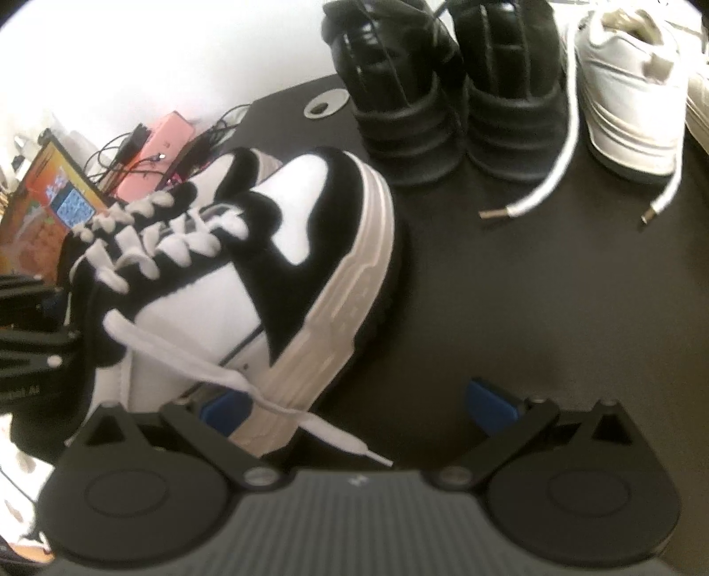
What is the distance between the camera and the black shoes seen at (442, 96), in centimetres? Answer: 19.4
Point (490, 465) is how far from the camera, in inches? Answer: 2.3
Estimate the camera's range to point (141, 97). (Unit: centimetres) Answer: 42.0
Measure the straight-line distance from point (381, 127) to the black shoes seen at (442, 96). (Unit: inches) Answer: 2.0
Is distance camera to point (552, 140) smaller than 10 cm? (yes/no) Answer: No
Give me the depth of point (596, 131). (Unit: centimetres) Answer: 16.7
